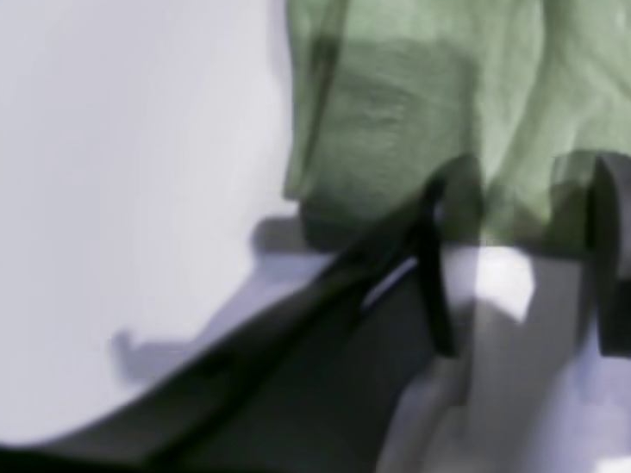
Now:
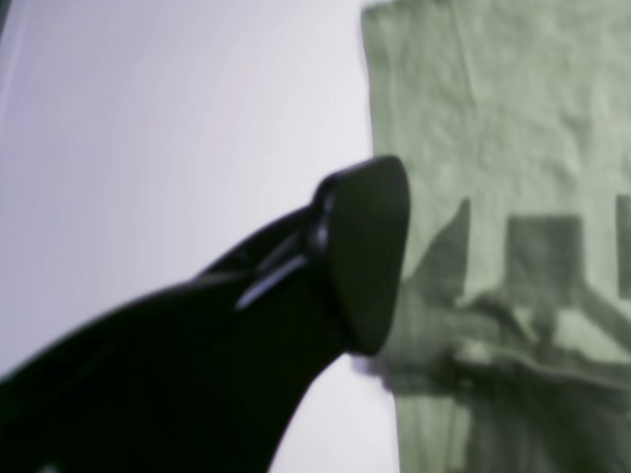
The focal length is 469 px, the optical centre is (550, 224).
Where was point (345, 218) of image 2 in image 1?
on the gripper
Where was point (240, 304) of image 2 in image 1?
on the gripper
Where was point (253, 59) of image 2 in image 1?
out of view
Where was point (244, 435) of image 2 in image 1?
on the gripper
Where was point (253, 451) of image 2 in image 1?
on the gripper
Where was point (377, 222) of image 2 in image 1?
on the gripper
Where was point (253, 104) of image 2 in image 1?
out of view
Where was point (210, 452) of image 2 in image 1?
on the gripper
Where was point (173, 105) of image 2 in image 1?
out of view
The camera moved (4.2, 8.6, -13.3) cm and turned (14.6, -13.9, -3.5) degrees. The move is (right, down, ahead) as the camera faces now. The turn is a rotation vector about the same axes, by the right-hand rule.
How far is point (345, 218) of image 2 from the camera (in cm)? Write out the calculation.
Match in image 1: it moves with the camera, so can't triangulate
Depth ≈ 8.0 cm
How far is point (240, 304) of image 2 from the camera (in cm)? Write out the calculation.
Match in image 1: it moves with the camera, so can't triangulate
Depth ≈ 6.2 cm
